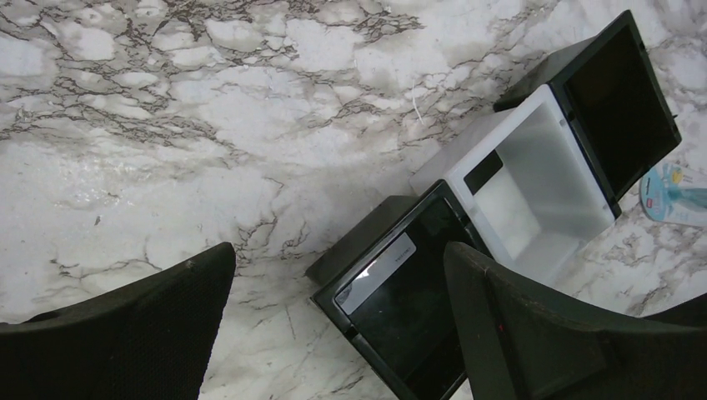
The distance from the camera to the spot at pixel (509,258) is 276mm.
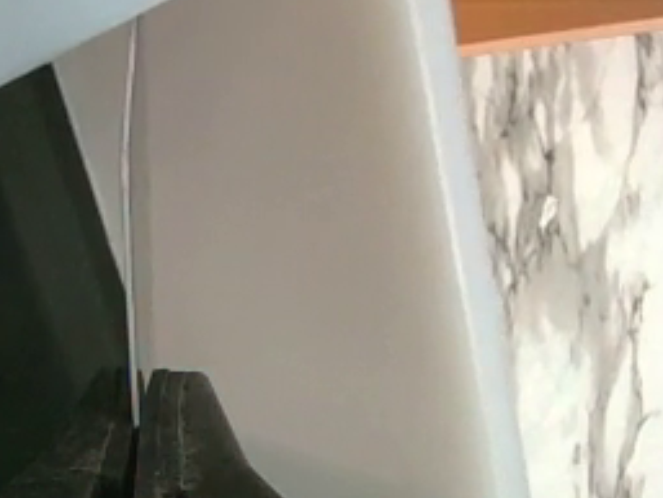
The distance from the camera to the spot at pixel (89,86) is 190mm.
